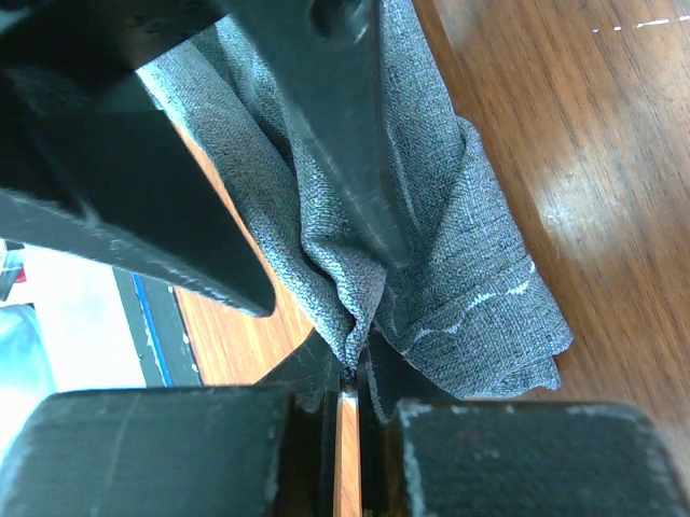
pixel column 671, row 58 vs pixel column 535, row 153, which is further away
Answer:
pixel column 535, row 153
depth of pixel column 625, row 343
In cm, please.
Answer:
12.4
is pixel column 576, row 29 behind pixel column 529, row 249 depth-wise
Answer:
no
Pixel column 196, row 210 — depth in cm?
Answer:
11.2
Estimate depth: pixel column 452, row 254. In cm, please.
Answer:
13.0
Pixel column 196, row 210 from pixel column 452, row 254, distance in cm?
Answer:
7.5
